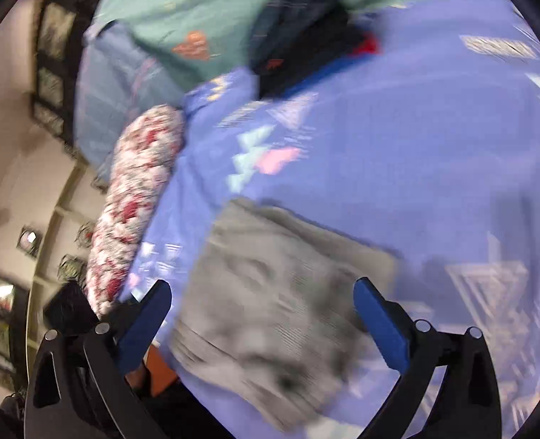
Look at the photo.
how far away is point (81, 208) from point (154, 227)
A: 2.066 meters
B: 1.018 meters
A
Point (350, 267) is how far from the camera?
A: 0.102 meters
B: 0.190 meters
C: 0.055 meters
D: 0.352 meters
B
distance camera point (379, 256)
A: 0.313 meters
B: 0.178 meters
B
What's the camera depth reading for point (152, 123)?
A: 1.062 meters
B: 0.680 meters
B
Out of point (396, 354) and point (154, 227), which one is the farther away?
A: point (396, 354)
B: point (154, 227)
B
What's the z-distance of point (307, 101) from the camera?
A: 0.574 meters
B: 0.218 meters
C: 0.354 meters
C
How far off is point (81, 208) from whoever took this picture?
A: 0.805 meters
B: 1.765 meters
B
